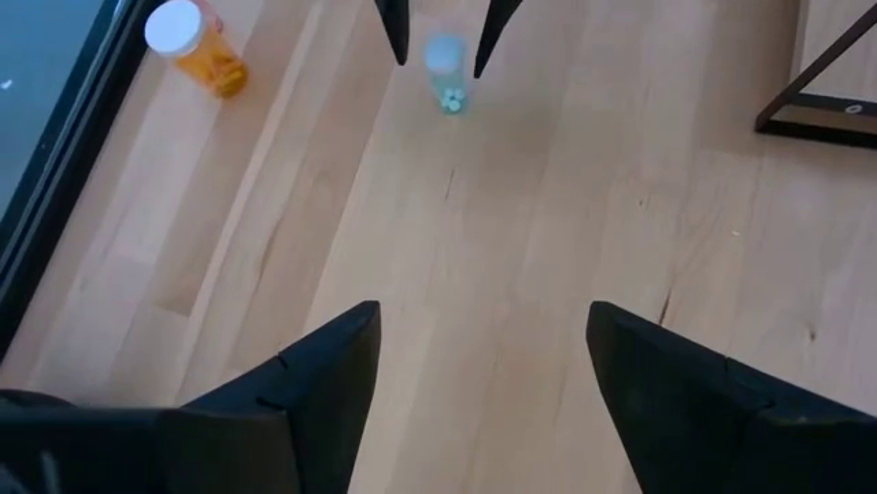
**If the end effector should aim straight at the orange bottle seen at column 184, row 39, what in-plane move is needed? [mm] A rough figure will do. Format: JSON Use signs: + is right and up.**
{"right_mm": -200, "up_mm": 92}

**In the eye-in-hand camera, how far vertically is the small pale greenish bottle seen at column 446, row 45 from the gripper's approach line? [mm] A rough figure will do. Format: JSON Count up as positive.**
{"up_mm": 83}

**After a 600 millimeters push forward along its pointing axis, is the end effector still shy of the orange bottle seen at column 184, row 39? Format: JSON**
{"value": false}

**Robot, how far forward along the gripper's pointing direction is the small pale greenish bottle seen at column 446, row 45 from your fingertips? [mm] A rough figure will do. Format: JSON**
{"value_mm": 222}

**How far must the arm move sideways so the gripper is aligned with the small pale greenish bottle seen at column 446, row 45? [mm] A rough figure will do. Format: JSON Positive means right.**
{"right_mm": -9}

